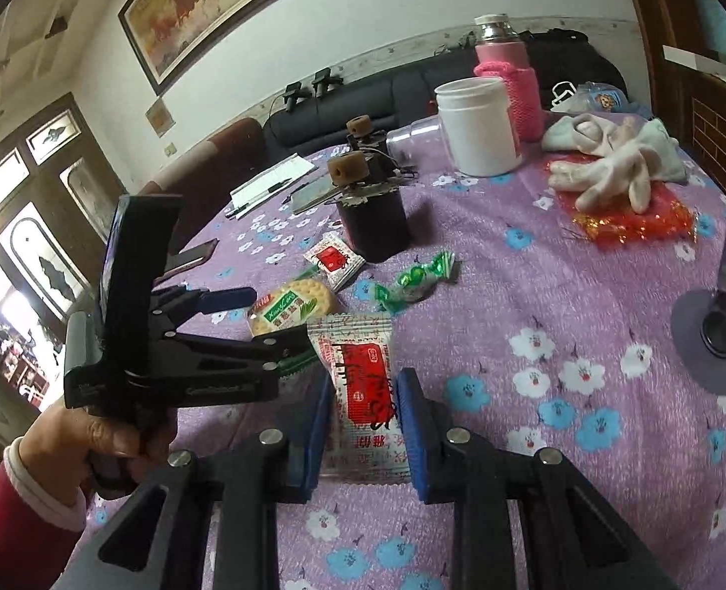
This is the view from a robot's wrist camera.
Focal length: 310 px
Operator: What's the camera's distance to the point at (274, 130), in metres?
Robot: 1.472 meters
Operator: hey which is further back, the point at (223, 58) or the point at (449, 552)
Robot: The point at (223, 58)
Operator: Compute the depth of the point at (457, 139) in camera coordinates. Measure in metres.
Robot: 0.296 meters
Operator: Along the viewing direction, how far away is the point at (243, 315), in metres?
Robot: 0.300 meters
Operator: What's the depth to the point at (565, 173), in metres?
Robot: 0.225 meters
